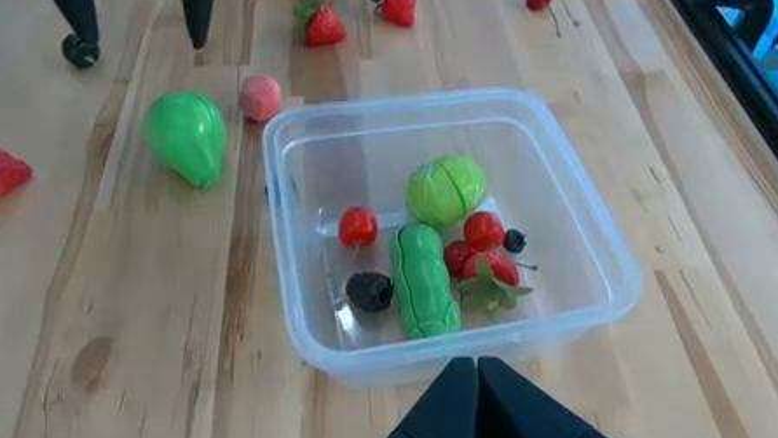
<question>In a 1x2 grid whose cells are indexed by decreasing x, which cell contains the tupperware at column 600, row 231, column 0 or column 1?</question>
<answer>column 0</answer>
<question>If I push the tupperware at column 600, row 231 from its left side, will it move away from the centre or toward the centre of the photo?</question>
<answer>away from the centre</answer>
